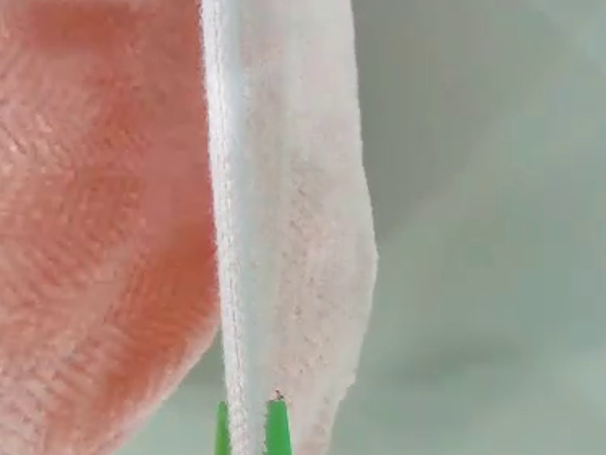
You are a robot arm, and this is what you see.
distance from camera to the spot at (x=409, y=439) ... 53.1 cm
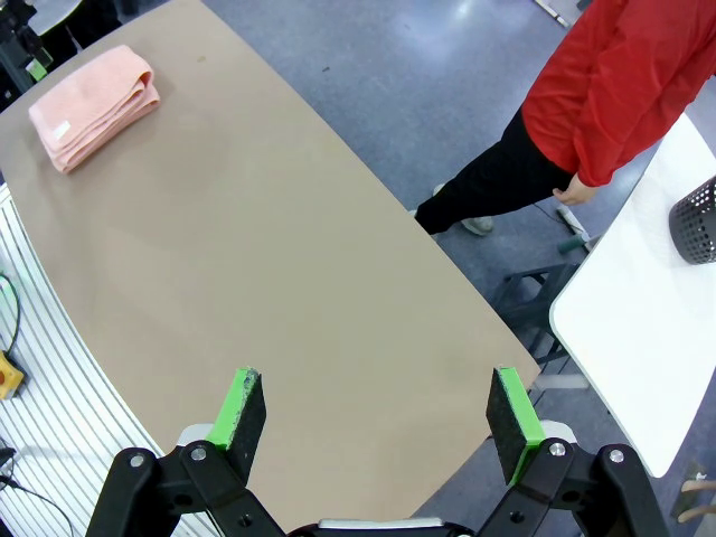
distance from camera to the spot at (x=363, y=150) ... 176.6 cm
